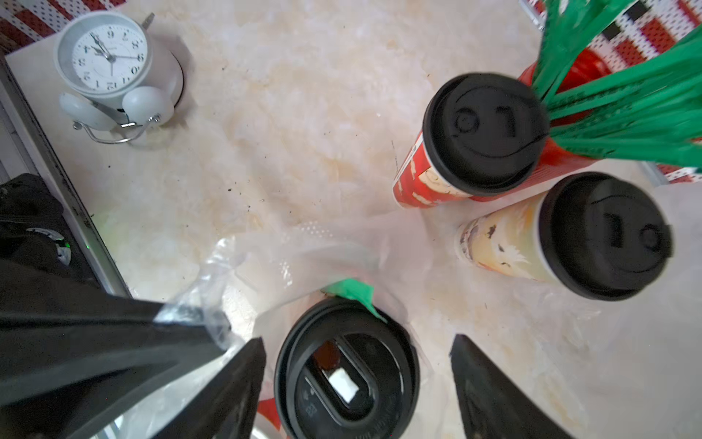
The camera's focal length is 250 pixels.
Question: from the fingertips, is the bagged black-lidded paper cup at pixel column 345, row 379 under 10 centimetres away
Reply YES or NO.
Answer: YES

